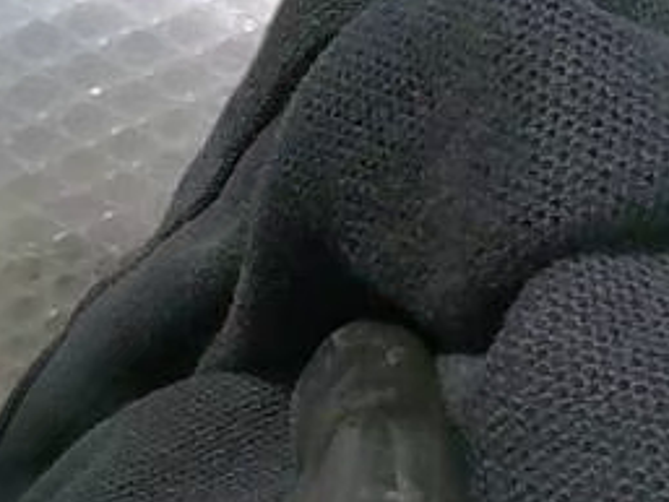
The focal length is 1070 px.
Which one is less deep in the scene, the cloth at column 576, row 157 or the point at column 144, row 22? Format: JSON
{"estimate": "cloth at column 576, row 157"}
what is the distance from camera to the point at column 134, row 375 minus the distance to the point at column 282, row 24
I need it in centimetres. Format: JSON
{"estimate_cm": 2.7}
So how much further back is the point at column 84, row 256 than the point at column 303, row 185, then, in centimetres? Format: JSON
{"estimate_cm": 12.8}
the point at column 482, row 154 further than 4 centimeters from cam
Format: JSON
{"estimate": true}
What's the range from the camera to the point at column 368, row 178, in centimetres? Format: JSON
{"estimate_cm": 8.9}
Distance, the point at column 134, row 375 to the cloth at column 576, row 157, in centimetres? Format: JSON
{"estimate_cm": 8.0}
